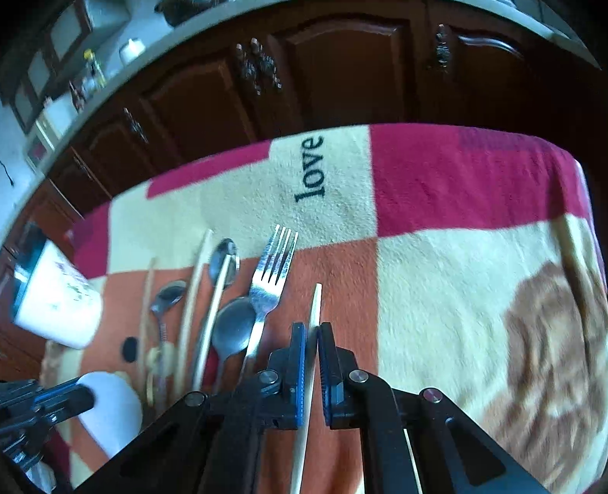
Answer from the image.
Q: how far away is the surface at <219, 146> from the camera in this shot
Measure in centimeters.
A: roughly 61.8 cm
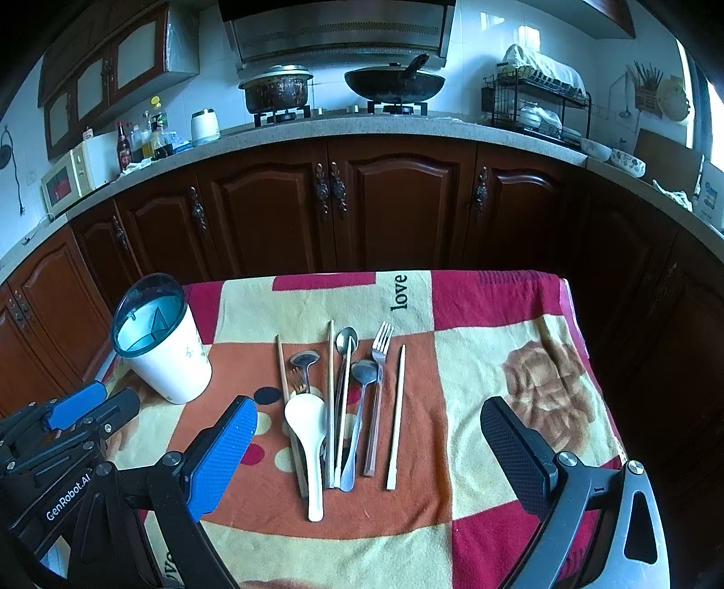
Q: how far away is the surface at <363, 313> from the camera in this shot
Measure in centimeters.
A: roughly 40.8 cm
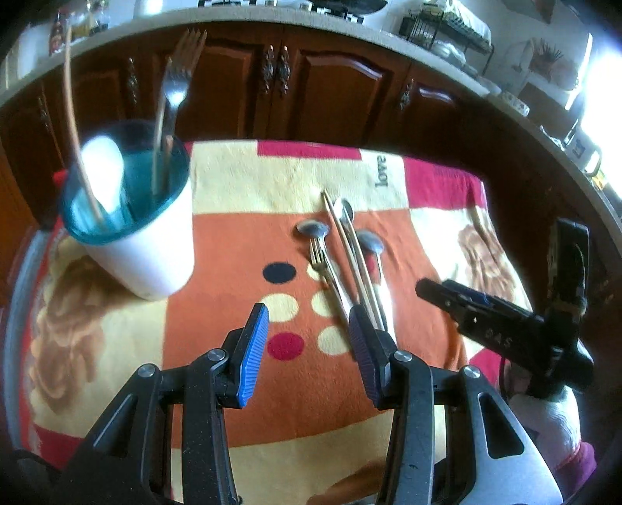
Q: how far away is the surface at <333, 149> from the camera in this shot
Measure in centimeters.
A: roughly 34.0 cm
